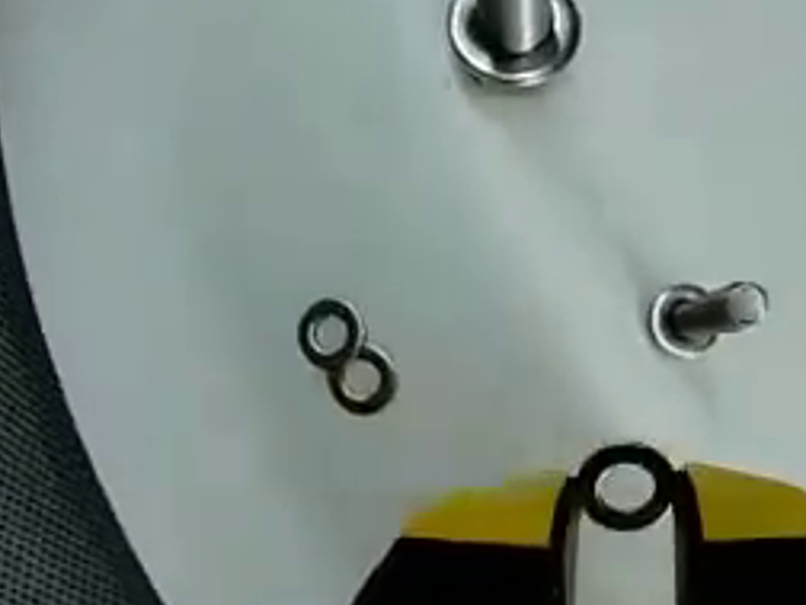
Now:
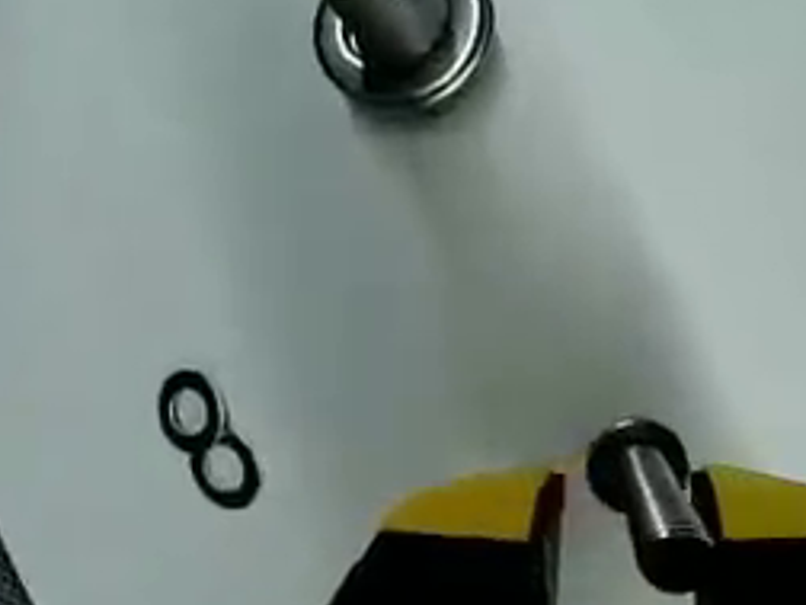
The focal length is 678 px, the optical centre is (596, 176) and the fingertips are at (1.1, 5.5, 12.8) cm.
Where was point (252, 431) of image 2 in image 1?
[389, 344]
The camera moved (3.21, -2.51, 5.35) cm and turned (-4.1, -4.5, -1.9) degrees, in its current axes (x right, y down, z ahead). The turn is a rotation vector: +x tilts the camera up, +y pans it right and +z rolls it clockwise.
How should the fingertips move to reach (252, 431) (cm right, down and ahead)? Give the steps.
Match in image 1: (389, 344)
Lens distortion: too large to triangulate
Depth by eye ~ 12.9 cm
Right of the camera ~ -7.6 cm
Down from the camera ~ 5.7 cm
From the fingertips = (right, down, depth) - fingertips = (-7.6, 5.7, 12.9) - (1.1, 5.5, 12.8) = (-8.7, 0.2, 0.1) cm
Would the fingertips close on that exact spot? no
